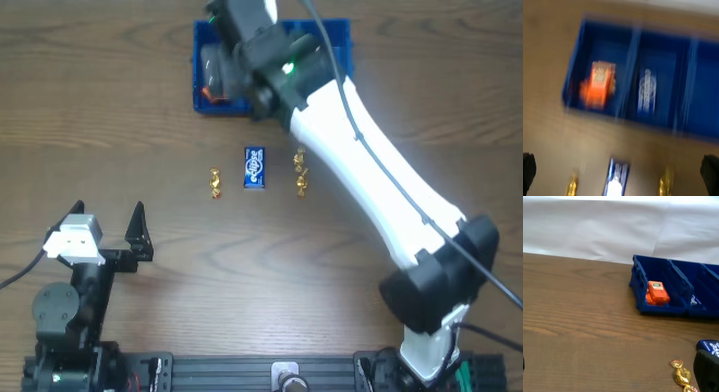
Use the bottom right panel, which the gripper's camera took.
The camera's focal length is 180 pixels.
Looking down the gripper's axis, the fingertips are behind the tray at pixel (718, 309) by 292 mm.
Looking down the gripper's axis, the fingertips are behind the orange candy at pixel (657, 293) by 306 mm.
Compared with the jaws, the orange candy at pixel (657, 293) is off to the right.
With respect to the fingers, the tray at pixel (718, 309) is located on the right.
